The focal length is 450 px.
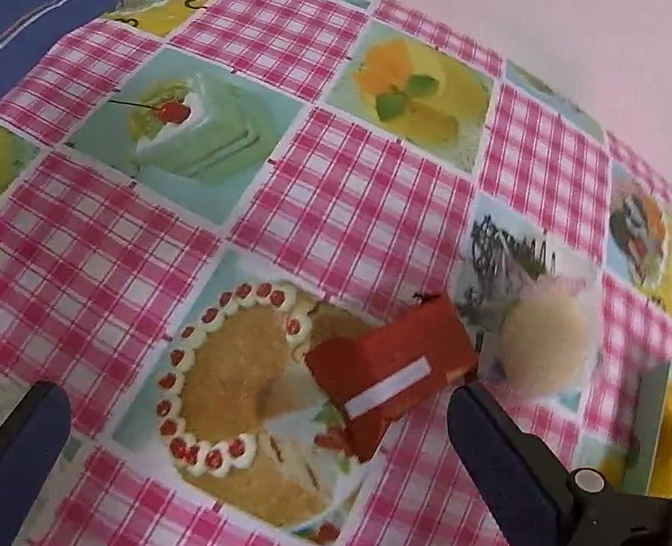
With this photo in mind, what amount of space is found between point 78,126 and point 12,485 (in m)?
0.241

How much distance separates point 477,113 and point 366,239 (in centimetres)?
15.9

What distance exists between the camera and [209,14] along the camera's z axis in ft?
1.023

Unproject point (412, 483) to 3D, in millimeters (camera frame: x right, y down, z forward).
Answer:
(42, 105, 205)

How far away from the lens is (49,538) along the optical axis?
0.473 ft

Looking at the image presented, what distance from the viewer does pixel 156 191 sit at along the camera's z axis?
23.3cm

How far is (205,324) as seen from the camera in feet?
0.688

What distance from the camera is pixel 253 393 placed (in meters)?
0.203

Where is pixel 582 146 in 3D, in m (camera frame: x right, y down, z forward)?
(0.224, -0.107, 0.345)

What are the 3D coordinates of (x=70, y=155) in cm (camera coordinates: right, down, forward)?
(-15.6, -7.1, 22.6)

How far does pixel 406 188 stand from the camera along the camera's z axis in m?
0.281

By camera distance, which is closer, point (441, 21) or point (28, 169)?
point (28, 169)

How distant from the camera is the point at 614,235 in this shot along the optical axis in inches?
12.71

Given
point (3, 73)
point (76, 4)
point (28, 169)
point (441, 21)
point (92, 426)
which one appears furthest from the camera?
point (441, 21)

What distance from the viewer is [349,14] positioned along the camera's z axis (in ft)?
1.109

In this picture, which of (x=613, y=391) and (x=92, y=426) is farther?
(x=613, y=391)

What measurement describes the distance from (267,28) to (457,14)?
0.180m

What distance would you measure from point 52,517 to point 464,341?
214 mm

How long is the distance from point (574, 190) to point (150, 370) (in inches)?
13.10

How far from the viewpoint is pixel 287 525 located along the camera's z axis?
18.1cm

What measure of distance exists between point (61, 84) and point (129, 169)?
0.098m

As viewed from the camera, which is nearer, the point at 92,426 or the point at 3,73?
the point at 92,426

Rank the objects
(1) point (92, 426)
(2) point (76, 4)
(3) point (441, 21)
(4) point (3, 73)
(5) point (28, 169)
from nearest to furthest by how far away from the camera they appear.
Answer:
(1) point (92, 426)
(5) point (28, 169)
(4) point (3, 73)
(2) point (76, 4)
(3) point (441, 21)
